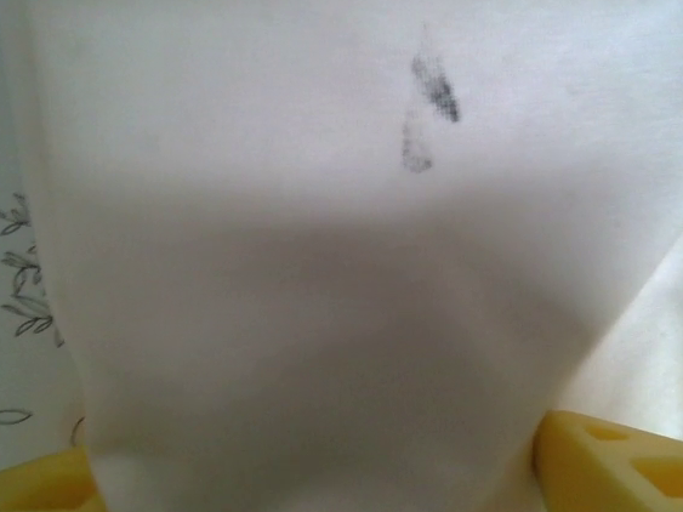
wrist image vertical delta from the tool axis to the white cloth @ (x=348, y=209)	up: 1.5 inches
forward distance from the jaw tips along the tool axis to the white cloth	1.0 inches
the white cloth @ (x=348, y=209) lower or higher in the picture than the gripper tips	higher
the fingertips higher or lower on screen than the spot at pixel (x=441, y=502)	higher
